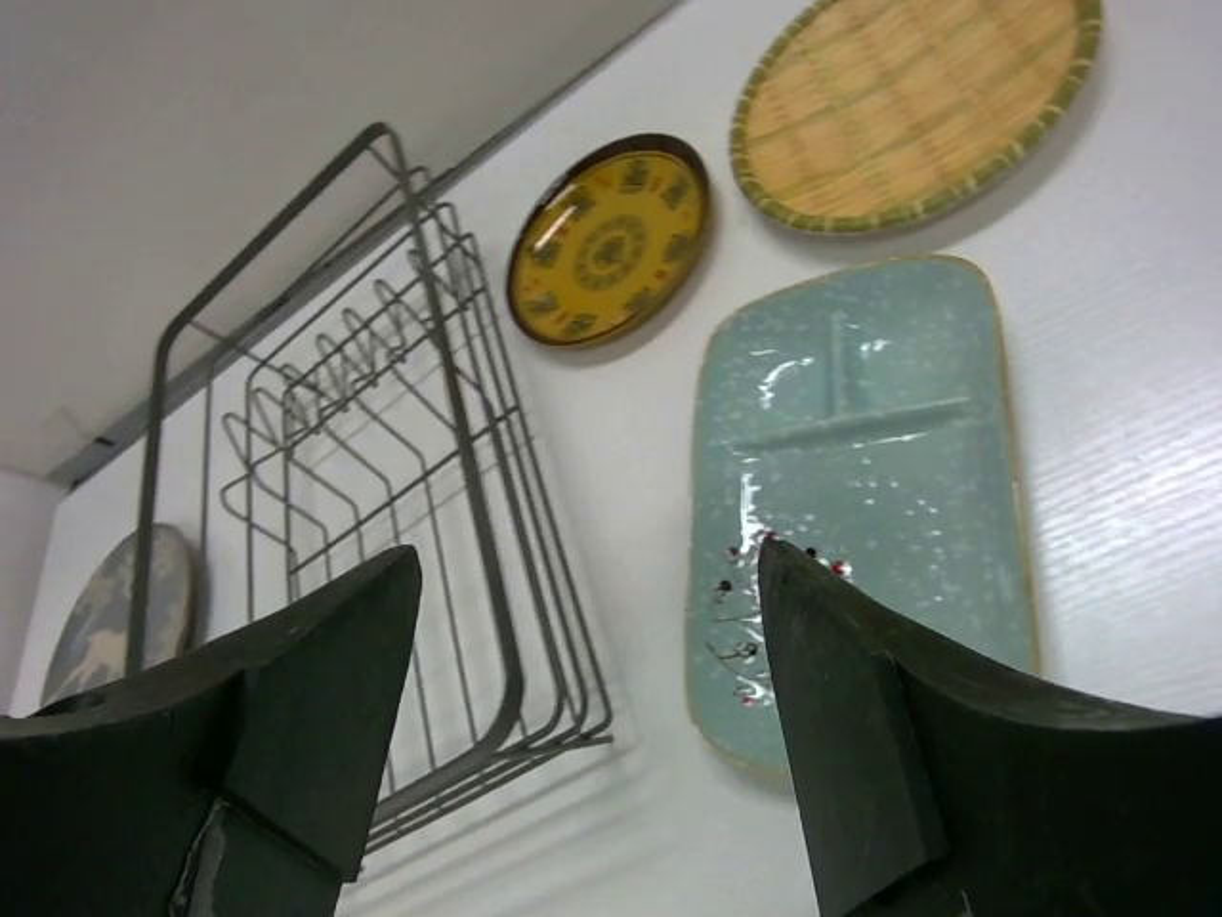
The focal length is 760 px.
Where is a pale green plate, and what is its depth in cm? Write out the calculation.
Location: (854, 400)
Endpoints: (694, 533), (1015, 496)
Size in pixels = sqrt((1015 - 694)^2 + (533 - 496)^2) = 323 px
Physical size ≈ 13.2 cm
Depth = focal length * physical size / size in pixels = 760 * 13.2 / 323 = 31.1 cm
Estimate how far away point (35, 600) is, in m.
0.809
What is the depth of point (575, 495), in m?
0.416
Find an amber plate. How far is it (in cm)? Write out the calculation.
Location: (608, 247)
Endpoints: (523, 330), (697, 156)
Size in pixels = sqrt((697 - 523)^2 + (330 - 156)^2) = 246 px
Physical size ≈ 14.7 cm
Depth = focal length * physical size / size in pixels = 760 * 14.7 / 246 = 45.4 cm
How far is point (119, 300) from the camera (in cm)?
70.0
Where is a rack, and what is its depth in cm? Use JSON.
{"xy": [354, 425], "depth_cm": 56.6}
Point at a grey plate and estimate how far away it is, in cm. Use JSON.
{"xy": [86, 660], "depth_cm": 64.1}
